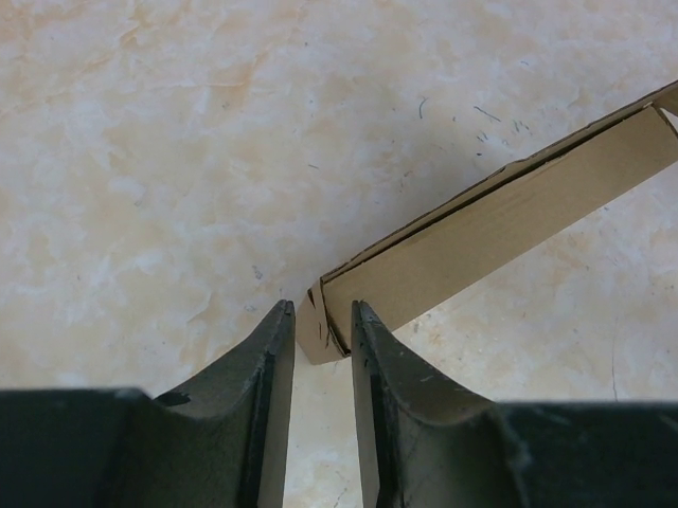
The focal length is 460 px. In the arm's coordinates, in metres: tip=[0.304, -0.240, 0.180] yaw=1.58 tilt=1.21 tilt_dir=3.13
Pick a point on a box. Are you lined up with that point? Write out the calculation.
Box: at (450, 248)
Spot straight below the gripper: (317, 330)
Offset right in the picture ~ 0.055 m
Offset up in the picture ~ 0.034 m
Picture right, in the arm's axes = (cos(yaw), sin(yaw)) = (cos(1.58), sin(1.58)) = (-0.009, 1.000)
Picture up, in the arm's axes = (-sin(yaw), cos(yaw)) = (-1.000, -0.009)
Move = offset right * picture right + offset up * picture up = 0.055 * (-0.009, 1.000) + 0.034 * (-1.000, -0.009) = (-0.034, 0.055) m
New position = tip + move = (0.304, -0.240) + (-0.034, 0.055) = (0.270, -0.185) m
Length of the move = sqrt((-0.034)**2 + 0.055**2) = 0.065 m
Lined up (within 0.02 m)? 0.065 >= 0.02, so no
